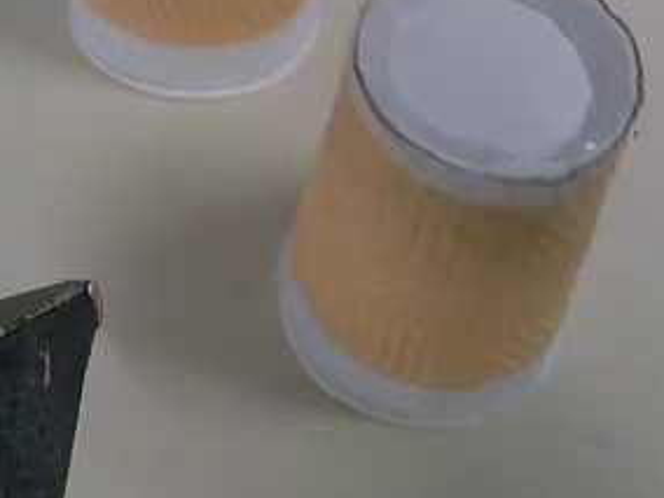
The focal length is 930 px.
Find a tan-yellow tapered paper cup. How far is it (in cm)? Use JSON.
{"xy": [487, 101], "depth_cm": 16.7}
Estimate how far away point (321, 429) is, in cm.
21.8
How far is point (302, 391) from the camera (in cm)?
22.2
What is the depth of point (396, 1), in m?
0.174
